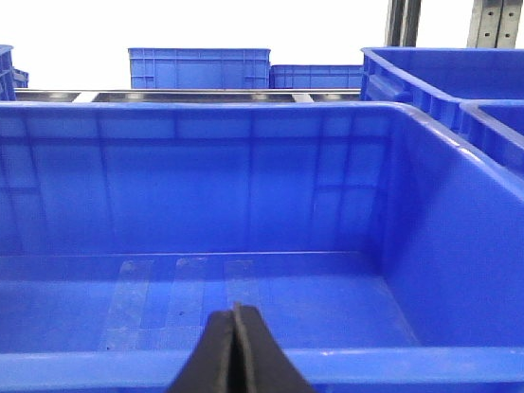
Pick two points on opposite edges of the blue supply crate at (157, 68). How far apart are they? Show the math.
Real span ~ 44.0 cm
Edges: (131, 68), (269, 68)
Span in the image = 269 - 131 = 138 px
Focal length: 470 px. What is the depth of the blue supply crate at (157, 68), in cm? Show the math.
Depth = focal length * real span / span in the image = 470 * 44.0 / 138 = 149.9 cm
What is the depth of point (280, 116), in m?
0.426
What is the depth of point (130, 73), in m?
1.466
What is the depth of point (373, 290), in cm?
44.5
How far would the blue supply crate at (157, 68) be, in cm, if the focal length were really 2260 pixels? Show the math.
Depth = focal length * real span / span in the image = 2260 * 44.0 / 138 = 720.6 cm
